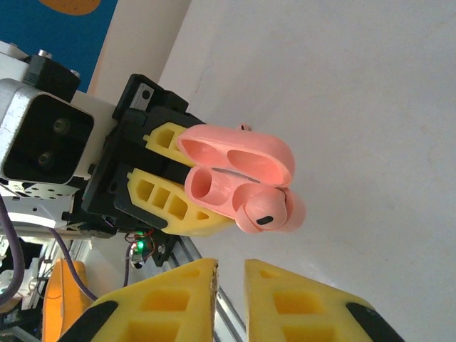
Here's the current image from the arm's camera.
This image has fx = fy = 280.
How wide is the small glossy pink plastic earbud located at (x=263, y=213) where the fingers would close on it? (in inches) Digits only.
0.6
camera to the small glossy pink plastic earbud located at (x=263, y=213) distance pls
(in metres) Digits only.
0.110
